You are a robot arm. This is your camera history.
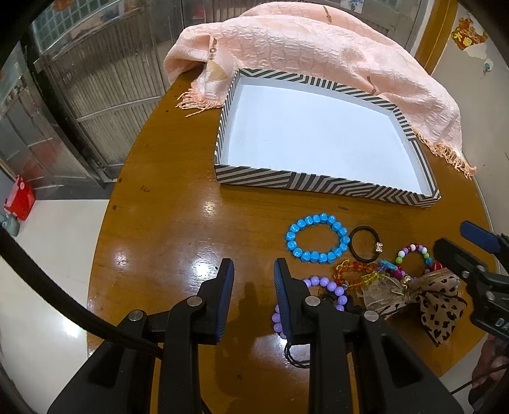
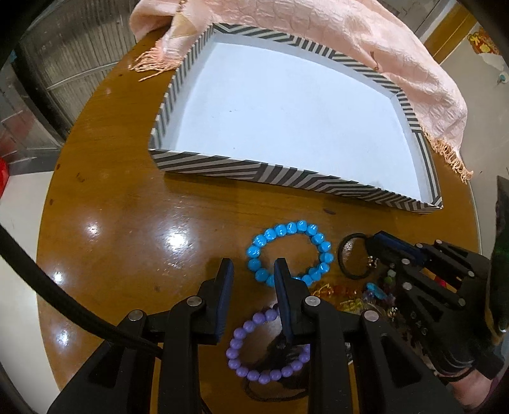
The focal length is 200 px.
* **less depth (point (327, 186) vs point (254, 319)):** Point (254, 319)
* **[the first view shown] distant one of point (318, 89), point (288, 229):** Point (318, 89)
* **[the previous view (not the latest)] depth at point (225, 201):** 21.3 cm
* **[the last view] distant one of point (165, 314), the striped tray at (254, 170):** The striped tray at (254, 170)
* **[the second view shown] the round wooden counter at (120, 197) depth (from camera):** 13.7 cm
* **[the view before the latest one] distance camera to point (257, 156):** 23.6 cm
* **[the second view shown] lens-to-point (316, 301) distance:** 7.6 cm
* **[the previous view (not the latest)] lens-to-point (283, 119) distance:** 26.8 cm
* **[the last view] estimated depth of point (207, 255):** 14.0 cm
